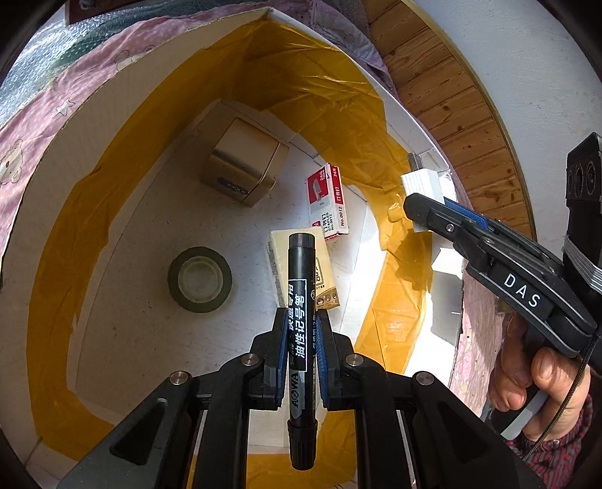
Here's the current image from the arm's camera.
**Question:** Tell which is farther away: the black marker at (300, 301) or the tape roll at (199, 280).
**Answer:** The tape roll

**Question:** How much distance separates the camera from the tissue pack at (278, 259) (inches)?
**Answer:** Around 7 inches

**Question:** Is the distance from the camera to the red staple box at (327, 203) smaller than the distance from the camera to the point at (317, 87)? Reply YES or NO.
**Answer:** NO

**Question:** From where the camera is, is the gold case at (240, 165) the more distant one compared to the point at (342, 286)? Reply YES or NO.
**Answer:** NO

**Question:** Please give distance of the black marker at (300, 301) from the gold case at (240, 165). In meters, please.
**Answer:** Around 0.10 meters

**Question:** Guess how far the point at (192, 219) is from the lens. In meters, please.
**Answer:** Around 0.17 meters

